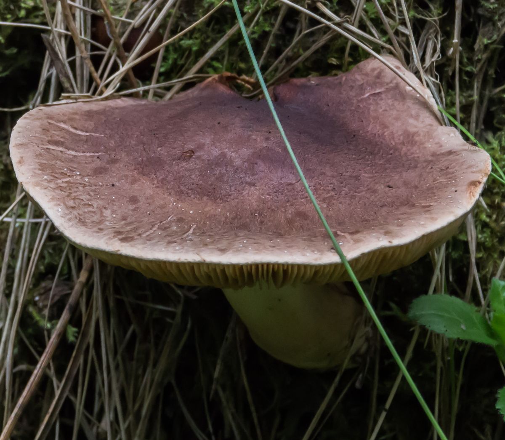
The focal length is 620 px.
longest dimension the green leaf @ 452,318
0.02 m
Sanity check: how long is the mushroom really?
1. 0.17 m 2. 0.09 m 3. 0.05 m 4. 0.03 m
2.
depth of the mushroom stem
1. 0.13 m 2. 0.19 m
1.
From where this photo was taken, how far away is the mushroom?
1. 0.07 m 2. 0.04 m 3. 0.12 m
3.
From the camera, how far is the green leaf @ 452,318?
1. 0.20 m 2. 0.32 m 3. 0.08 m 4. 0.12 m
4.
